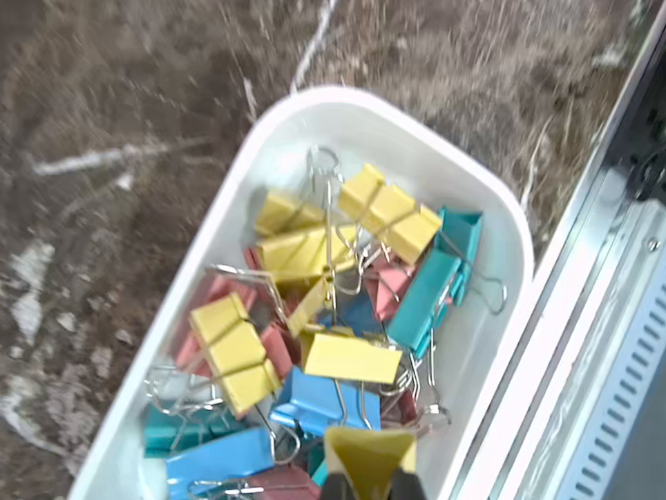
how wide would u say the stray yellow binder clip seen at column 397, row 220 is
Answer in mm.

Looks like 26 mm.

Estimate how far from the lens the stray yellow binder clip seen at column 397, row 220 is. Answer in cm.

Maybe 22.8 cm.

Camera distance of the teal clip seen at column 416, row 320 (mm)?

236 mm from the camera.

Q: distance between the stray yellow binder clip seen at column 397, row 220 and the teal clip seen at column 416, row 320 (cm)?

Just about 4.9 cm.

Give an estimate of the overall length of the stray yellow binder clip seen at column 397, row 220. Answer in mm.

About 50 mm.

